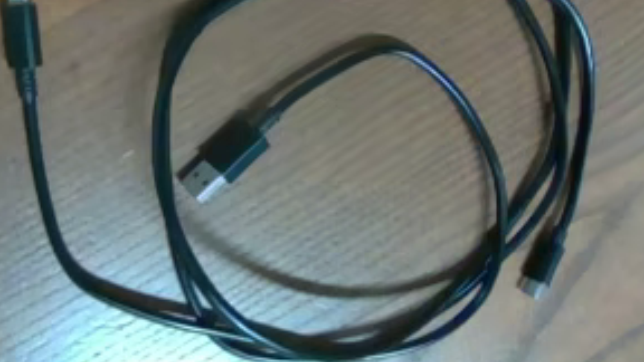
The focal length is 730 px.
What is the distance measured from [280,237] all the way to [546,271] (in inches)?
4.71

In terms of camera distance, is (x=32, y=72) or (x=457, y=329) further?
(x=457, y=329)

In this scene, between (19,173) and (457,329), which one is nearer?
(19,173)

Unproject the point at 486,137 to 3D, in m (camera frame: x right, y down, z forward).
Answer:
(0.067, -0.018, 0.304)

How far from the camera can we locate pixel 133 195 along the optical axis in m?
0.26

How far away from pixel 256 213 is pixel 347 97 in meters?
0.06

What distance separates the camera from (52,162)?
0.25m

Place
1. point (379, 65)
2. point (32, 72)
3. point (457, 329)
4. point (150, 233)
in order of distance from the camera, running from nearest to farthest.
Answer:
point (32, 72) < point (150, 233) < point (379, 65) < point (457, 329)

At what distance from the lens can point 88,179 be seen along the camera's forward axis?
25.1 cm

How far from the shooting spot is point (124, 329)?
0.26 metres

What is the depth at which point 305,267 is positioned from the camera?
28.5cm

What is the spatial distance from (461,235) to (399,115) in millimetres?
59

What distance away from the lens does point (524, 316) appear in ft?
1.07

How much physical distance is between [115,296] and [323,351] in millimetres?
85

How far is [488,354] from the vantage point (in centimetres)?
32.0

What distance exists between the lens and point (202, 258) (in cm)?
26.9

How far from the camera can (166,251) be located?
26.4 centimetres

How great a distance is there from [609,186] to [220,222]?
179mm

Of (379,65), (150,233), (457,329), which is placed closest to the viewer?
(150,233)

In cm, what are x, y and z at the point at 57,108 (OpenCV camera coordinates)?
(-9.2, -2.5, 24.5)

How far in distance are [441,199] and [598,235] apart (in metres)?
0.08

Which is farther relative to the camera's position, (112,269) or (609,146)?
(609,146)

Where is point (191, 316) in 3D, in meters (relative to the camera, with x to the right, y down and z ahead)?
(-0.049, 0.050, 0.270)
